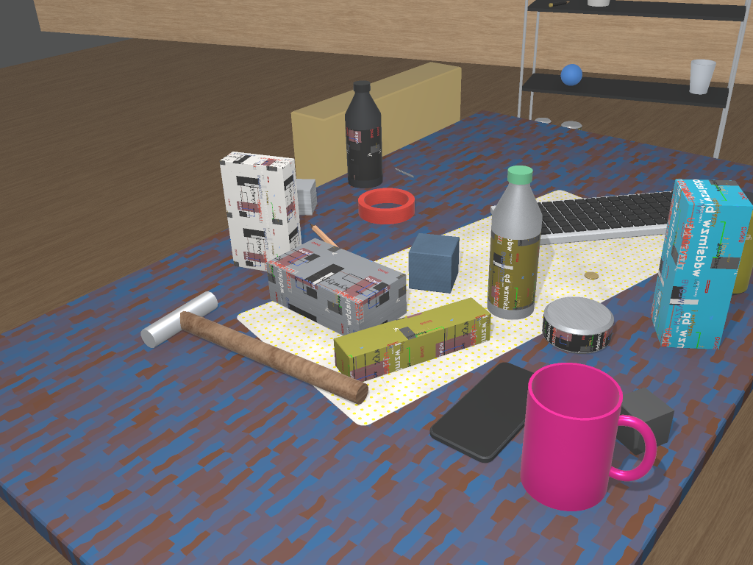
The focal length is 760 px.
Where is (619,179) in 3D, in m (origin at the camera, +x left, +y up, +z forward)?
(-0.445, 0.188, 1.388)

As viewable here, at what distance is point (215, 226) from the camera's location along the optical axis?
108.07 inches

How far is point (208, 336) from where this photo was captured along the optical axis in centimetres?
95.4

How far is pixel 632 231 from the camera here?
1182 mm

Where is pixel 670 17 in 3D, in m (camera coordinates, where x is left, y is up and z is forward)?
(-0.834, 0.753, 2.151)

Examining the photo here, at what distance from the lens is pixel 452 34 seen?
4.581m

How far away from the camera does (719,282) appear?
34.65 inches

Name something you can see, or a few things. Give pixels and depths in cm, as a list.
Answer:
- hammer (250,348): 91.8 cm
- block (648,413): 76.4 cm

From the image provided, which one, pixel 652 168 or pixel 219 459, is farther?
pixel 652 168

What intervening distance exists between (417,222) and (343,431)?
52.2 cm

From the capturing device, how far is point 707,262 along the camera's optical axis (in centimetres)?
86.9

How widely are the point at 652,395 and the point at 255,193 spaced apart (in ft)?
1.924

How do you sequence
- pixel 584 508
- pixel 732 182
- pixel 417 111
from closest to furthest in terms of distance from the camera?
pixel 584 508
pixel 732 182
pixel 417 111

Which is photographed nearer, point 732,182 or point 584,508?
point 584,508

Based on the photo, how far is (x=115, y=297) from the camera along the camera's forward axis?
1.074 m

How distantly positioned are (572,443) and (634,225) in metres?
0.615

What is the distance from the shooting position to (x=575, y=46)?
4.340 m

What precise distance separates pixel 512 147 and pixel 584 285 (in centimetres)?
55.6
